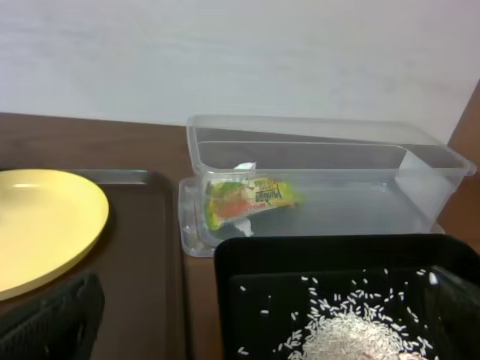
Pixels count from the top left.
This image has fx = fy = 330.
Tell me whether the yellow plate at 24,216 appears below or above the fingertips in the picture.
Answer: Above.
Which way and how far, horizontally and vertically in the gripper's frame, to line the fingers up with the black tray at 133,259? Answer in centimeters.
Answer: Left: 11.9 cm; down: 12.9 cm.
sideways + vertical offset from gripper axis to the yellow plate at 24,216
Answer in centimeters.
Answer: Left: 24.3 cm; down: 10.4 cm.
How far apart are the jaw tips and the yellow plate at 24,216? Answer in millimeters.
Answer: 341 mm.
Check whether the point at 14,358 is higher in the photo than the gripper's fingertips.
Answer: No.
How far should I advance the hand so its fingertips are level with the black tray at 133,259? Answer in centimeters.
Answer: 17.8 cm.
